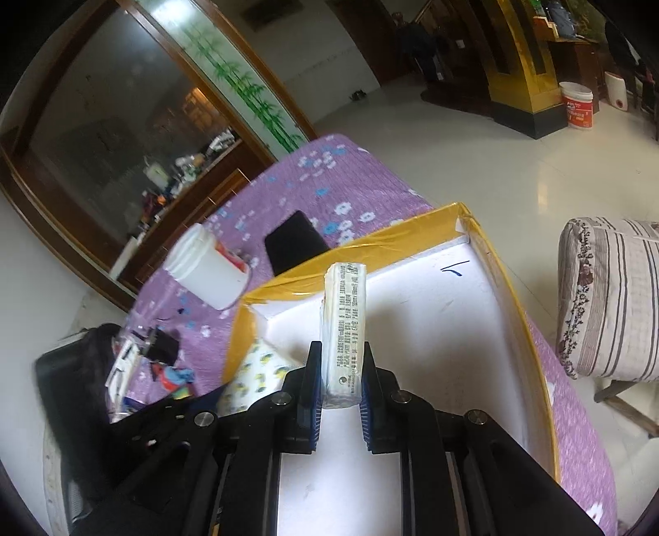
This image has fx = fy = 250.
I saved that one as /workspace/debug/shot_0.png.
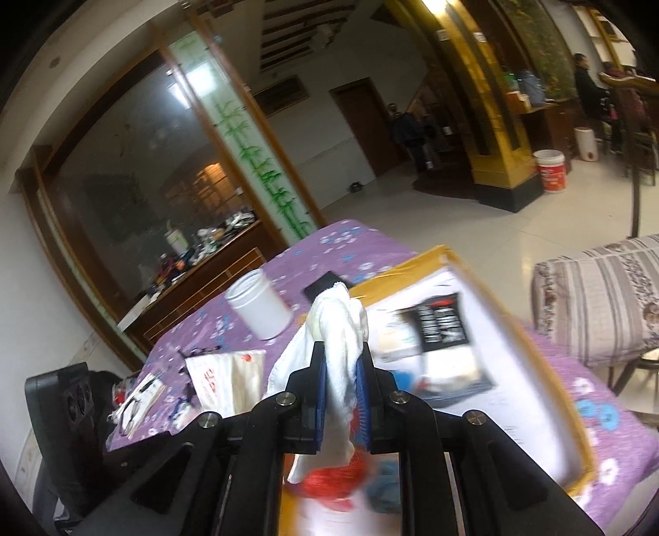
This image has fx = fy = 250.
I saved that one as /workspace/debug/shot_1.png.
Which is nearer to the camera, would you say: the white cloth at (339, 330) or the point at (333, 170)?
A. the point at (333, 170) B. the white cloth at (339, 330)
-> B
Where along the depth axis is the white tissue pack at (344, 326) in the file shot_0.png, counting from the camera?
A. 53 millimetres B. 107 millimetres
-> B
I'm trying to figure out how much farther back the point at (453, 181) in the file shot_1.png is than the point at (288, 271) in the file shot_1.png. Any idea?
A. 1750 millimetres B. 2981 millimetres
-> A
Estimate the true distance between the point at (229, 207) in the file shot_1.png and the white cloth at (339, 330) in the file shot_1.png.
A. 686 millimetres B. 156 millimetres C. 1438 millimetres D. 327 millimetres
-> C
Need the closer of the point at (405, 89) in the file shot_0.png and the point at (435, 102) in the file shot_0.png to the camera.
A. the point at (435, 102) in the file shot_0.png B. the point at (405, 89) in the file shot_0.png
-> A
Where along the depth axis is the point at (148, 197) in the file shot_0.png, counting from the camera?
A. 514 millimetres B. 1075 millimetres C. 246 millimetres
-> B
